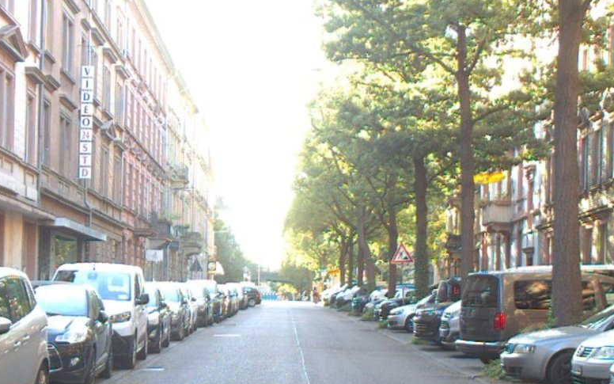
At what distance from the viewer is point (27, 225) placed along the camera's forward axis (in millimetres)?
40392

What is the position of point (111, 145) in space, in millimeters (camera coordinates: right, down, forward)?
(-8867, -2050, 57738)

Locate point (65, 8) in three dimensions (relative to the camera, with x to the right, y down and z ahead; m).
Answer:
(-8.66, -6.25, 45.54)

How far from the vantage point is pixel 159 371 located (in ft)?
72.8

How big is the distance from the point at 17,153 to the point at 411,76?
605 inches

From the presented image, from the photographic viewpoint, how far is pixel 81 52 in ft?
161

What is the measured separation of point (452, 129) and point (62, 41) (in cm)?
1426

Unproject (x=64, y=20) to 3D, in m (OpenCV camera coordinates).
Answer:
(-8.83, -5.94, 46.32)

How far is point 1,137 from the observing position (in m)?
35.4

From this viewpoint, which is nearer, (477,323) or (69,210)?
(477,323)

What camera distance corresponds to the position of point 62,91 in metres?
45.3

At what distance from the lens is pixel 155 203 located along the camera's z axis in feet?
256

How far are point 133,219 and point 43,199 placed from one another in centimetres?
2505

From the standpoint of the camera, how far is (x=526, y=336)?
1989 centimetres

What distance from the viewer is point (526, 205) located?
63975mm

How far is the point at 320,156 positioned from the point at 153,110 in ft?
34.9

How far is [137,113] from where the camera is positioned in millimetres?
69223

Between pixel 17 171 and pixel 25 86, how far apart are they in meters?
2.98

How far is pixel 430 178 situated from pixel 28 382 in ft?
116
